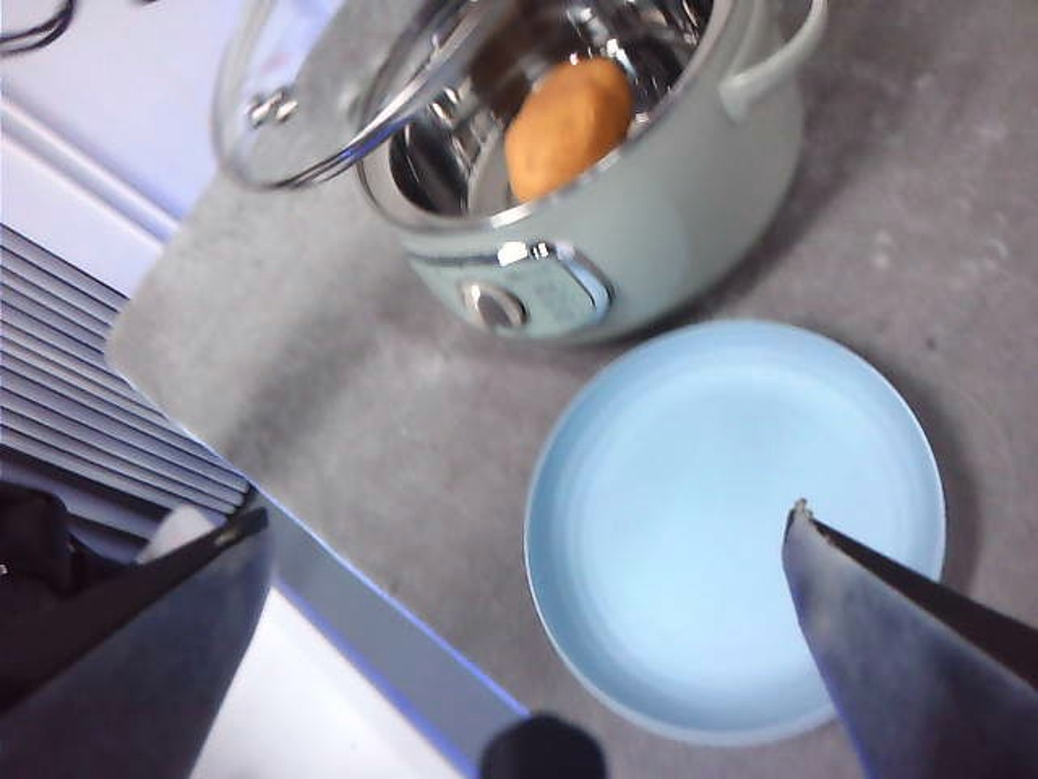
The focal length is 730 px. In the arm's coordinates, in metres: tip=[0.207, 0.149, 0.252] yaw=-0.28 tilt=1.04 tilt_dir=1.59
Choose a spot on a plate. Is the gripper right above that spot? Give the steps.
Plate: pixel (740, 520)
Where the gripper would land: (779, 730)
Gap right in the picture ≈ -0.003 m
Gap up in the picture ≈ 0.096 m
Picture right, in the arm's axes = (cos(yaw), sin(yaw)) = (cos(-0.28), sin(-0.28)) = (0.961, -0.276)
Picture up, in the arm's axes = (-sin(yaw), cos(yaw)) = (0.276, 0.961)
Move = gap right × picture right + gap up × picture up = -0.003 × (0.961, -0.276) + 0.096 × (0.276, 0.961) = (0.024, 0.093) m
Target = tip + move = (0.207, 0.149) + (0.024, 0.093) = (0.231, 0.242) m
Distance to move = √(0.024² + 0.093²) = 0.096 m
Lined up (within 0.02 m)? 0.096 ≥ 0.02, so no
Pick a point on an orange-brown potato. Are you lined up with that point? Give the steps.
Orange-brown potato: pixel (568, 129)
Where the gripper would land: (779, 730)
Gap right in the picture ≈ -0.042 m
Gap up in the picture ≈ 0.294 m
Picture right, in the arm's axes = (cos(yaw), sin(yaw)) = (cos(-0.28), sin(-0.28)) = (0.961, -0.276)
Picture up, in the arm's axes = (-sin(yaw), cos(yaw)) = (0.276, 0.961)
Move = gap right × picture right + gap up × picture up = -0.042 × (0.961, -0.276) + 0.294 × (0.276, 0.961) = (0.041, 0.294) m
Target = tip + move = (0.207, 0.149) + (0.041, 0.294) = (0.248, 0.443) m
Distance to move = √(0.041² + 0.294²) = 0.297 m
Lined up (within 0.02 m)? 0.297 ≥ 0.02, so no
